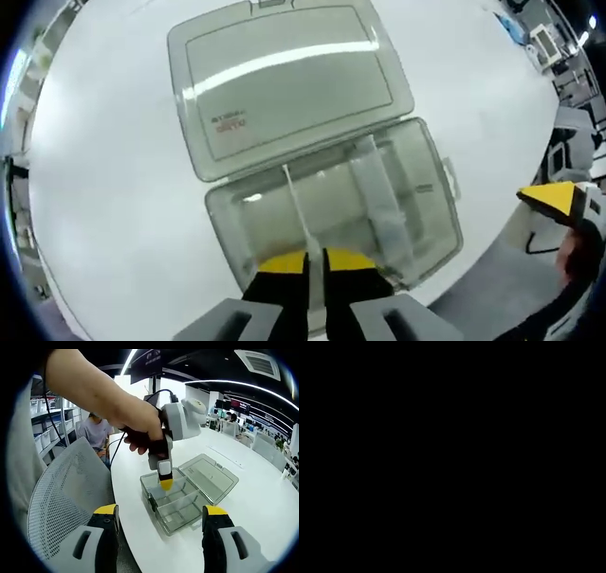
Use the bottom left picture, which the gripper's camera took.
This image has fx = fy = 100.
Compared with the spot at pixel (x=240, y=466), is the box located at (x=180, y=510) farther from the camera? no
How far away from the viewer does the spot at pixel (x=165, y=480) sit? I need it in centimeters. It's 20.2 cm away.
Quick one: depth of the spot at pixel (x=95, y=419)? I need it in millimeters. I'd say 811 mm.
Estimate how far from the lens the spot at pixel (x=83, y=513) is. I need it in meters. The camera is 0.135 m from the spot at pixel (x=83, y=513).
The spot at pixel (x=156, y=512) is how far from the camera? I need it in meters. The spot at pixel (x=156, y=512) sits about 0.182 m away.
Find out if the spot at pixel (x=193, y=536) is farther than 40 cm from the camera no
